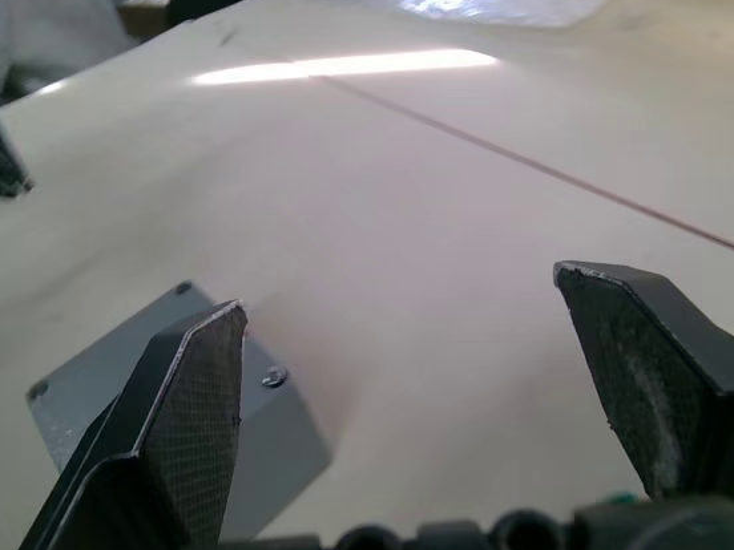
Let me know the depth of the surface at (633, 443). Report lengths in cm.
8 cm.
the depth at the surface at (141, 443)? Report lengths in cm.
6 cm.
camera to the surface at (698, 327) distance pls
Report lengths in cm.
7 cm.
what depth is the surface at (89, 270) at
Report lengths in cm.
29 cm.
how far away is the surface at (482, 149) from the camera in this shot
Report lengths in cm.
32 cm.
